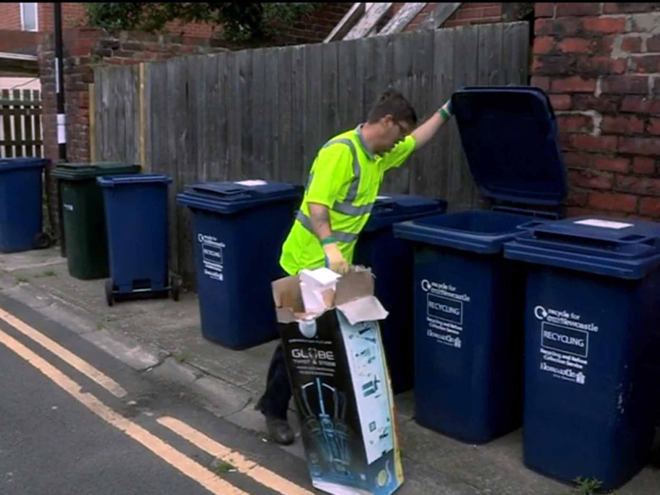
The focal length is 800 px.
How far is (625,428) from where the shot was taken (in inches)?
150

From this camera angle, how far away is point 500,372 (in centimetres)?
433

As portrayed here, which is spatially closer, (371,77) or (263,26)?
(371,77)

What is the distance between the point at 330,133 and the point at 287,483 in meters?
3.21

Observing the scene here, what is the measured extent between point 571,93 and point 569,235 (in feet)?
4.35

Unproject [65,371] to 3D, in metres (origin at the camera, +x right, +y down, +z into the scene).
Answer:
(-1.95, 0.92, 5.94)

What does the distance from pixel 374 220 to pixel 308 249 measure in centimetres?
55

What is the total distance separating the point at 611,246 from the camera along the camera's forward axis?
11.9ft

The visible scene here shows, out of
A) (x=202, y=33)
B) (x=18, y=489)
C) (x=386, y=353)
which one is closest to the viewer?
(x=18, y=489)

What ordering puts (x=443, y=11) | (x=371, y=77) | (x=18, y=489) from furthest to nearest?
(x=443, y=11) → (x=371, y=77) → (x=18, y=489)

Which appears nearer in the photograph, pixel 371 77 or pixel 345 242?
pixel 345 242

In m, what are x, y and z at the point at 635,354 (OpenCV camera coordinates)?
(1.41, 0.50, 3.72)

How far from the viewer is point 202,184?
251 inches

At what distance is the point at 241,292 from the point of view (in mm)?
6133

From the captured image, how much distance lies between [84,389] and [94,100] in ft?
16.9

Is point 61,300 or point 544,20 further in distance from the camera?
point 61,300

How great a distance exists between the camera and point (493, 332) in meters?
4.21

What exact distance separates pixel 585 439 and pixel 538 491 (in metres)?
0.37

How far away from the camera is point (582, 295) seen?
3713 mm

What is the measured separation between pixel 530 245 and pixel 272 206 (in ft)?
8.84

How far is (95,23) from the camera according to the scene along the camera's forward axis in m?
11.5

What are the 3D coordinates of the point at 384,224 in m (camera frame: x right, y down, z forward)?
(0.32, -0.14, 4.80)

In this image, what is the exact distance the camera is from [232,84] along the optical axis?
24.8ft
